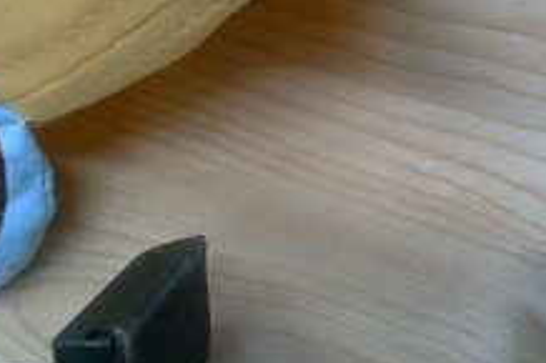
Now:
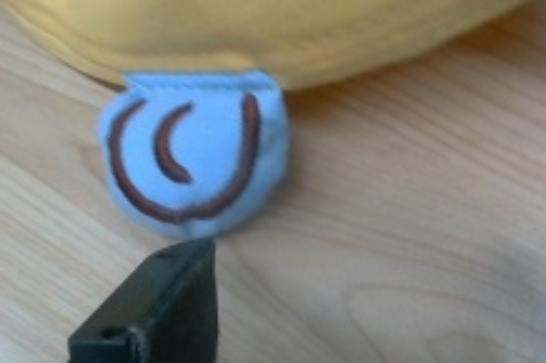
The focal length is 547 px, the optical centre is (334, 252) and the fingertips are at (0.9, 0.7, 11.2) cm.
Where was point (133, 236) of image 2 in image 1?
out of view
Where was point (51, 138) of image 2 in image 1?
out of view
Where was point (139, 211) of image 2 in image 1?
out of view
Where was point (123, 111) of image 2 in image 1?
out of view
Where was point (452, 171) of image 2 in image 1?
[267, 192]
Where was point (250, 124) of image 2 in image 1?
out of view
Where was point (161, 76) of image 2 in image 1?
out of view
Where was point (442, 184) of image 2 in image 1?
[255, 207]
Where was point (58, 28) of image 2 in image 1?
out of view
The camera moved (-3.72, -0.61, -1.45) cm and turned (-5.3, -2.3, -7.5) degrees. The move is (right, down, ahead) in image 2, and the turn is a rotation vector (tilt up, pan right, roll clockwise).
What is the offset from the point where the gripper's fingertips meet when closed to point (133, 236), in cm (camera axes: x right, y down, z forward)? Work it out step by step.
Match in image 1: out of view, so can't triangulate
Estimated depth: about 12.8 cm
Right of the camera = (x - centre x) * depth / focal length = (133 - 334) * 12.8 / 547 = -4.7 cm
Down from the camera = (y - centre y) * depth / focal length = (236 - 252) * 12.8 / 547 = -0.4 cm
From the fingertips = (right, down, depth) - fingertips = (-4.7, -0.4, 12.8) - (0.9, 0.7, 11.2) = (-5.6, -1.1, 1.6) cm
Would closing now pinch that exact spot? no
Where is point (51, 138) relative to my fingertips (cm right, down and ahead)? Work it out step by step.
Match in image 1: out of view, so can't triangulate
Estimated depth: about 13.8 cm
Right of the camera = (x - centre x) * depth / focal length = (51 - 334) * 13.8 / 547 = -7.1 cm
Down from the camera = (y - centre y) * depth / focal length = (138 - 252) * 13.8 / 547 = -2.9 cm
From the fingertips = (right, down, depth) - fingertips = (-7.1, -2.9, 13.8) - (0.9, 0.7, 11.2) = (-8.0, -3.6, 2.6) cm
Would closing now pinch that exact spot? no
